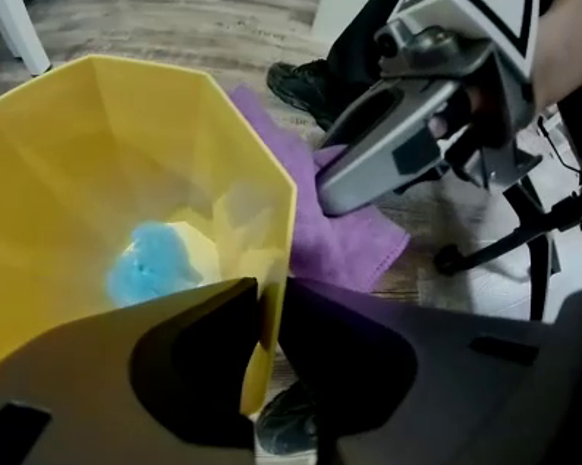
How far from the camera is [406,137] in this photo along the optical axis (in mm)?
97

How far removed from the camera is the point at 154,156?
13.8 cm

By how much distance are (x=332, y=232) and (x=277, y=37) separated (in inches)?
31.04

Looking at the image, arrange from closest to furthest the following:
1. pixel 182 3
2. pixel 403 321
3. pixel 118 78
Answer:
1. pixel 403 321
2. pixel 118 78
3. pixel 182 3

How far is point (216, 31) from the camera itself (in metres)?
0.496

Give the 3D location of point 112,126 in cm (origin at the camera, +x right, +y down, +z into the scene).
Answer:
(-12.8, -6.9, 11.5)

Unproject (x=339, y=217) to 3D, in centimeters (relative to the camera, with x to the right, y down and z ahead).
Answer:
(2.9, -0.8, 13.5)

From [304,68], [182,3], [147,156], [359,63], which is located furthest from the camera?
[182,3]

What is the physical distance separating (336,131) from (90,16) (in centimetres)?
108.3

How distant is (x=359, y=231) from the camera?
13.7 centimetres

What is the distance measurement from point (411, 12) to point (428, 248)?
508 mm

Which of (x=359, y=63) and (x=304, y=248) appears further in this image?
(x=359, y=63)

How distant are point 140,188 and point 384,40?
0.729 feet

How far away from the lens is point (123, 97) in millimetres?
104

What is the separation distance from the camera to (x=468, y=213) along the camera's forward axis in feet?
1.889

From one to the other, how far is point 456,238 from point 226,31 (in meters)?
0.937

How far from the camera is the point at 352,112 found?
0.499 ft

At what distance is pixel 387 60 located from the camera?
12.3cm

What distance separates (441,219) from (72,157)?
2.284 feet

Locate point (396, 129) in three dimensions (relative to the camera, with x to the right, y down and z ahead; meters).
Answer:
(0.053, -0.048, 0.096)

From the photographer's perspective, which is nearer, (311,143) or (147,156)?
(147,156)

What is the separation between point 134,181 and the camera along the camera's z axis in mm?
150

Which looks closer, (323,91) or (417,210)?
(323,91)
